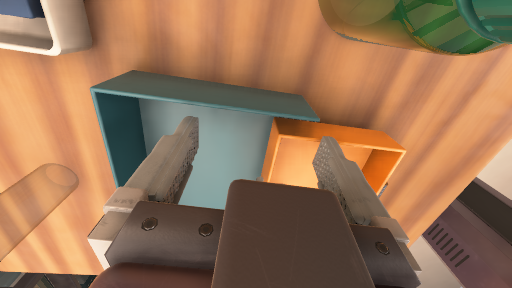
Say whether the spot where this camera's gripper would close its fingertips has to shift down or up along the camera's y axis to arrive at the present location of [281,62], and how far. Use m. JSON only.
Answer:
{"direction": "up", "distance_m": 0.068}

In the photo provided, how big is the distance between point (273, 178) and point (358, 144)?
0.092 m

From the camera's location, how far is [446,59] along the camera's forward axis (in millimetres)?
174

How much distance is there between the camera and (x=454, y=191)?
0.260 m

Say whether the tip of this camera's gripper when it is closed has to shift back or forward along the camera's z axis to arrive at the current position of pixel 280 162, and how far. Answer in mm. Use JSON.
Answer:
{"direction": "forward", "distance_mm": 47}

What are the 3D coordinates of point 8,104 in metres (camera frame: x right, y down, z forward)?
(-0.224, -0.036, 0.180)

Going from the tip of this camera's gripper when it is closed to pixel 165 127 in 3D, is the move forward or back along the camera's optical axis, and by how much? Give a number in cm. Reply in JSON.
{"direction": "forward", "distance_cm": 3.6}

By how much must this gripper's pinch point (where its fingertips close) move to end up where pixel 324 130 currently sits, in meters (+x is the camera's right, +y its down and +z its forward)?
(0.057, -0.010, 0.015)

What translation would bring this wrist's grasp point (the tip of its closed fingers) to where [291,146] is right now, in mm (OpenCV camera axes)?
(32, 4, 37)

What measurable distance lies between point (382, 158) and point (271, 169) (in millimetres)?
108

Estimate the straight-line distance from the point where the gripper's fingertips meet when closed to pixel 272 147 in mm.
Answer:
18

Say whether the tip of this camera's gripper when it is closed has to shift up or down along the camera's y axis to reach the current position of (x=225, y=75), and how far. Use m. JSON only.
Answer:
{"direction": "up", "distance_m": 0.058}

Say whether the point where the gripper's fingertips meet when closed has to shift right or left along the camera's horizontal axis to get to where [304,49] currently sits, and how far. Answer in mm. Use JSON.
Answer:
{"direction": "right", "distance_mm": 38}

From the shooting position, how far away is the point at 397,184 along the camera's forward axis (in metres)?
0.250

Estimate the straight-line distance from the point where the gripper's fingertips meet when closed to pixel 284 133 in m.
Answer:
0.021

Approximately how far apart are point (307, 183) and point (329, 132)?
74 mm

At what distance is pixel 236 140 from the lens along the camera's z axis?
205mm

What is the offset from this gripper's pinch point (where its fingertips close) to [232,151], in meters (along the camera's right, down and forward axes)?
(-0.028, 0.010, 0.053)

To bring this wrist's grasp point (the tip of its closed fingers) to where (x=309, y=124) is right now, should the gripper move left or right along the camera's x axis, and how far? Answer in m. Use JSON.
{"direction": "right", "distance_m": 0.045}

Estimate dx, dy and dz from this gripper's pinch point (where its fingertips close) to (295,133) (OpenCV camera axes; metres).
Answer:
(0.029, -0.006, 0.000)
